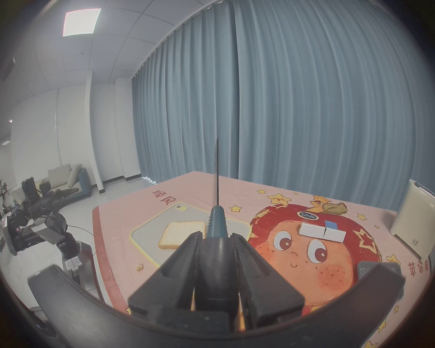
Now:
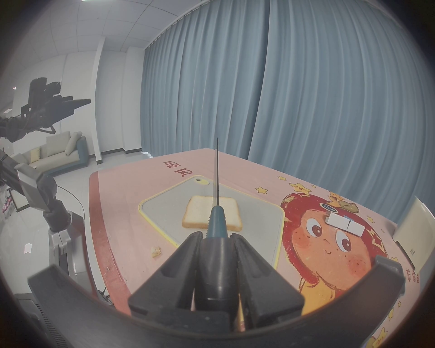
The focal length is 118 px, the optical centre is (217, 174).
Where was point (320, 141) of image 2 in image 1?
[304, 143]
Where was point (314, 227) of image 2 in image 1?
[283, 240]
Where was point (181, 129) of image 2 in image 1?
[175, 152]
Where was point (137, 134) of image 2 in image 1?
[135, 160]
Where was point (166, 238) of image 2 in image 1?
[148, 257]
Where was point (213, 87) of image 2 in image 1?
[196, 109]
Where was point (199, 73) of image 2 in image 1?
[182, 97]
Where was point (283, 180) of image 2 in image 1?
[262, 194]
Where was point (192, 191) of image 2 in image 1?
[172, 218]
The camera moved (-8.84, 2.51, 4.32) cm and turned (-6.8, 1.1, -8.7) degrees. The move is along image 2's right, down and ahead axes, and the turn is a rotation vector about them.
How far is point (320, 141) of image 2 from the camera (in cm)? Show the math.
Same point in image 1: (304, 143)
Lens distortion: too large to triangulate
Estimated depth ≈ 67.0 cm
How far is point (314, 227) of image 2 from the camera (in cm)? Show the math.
Same point in image 1: (283, 240)
Lens distortion: too large to triangulate
Estimated depth ≈ 19.3 cm
